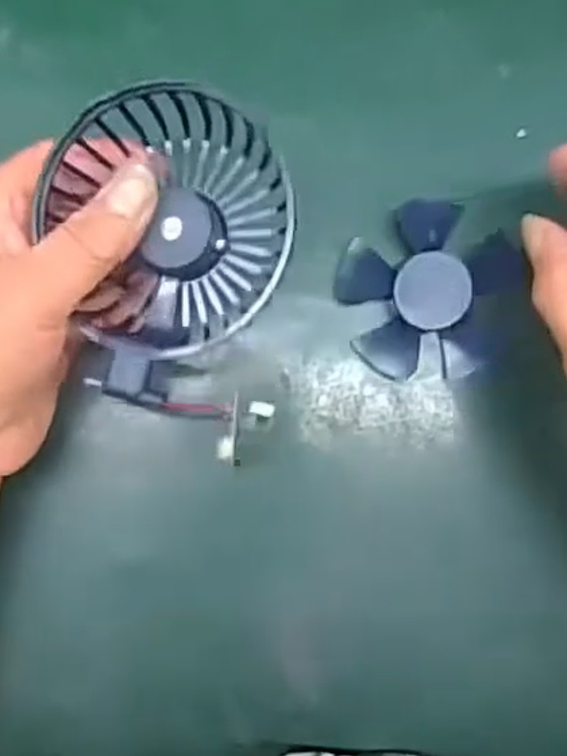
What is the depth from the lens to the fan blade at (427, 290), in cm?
33.8
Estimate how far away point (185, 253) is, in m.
0.28
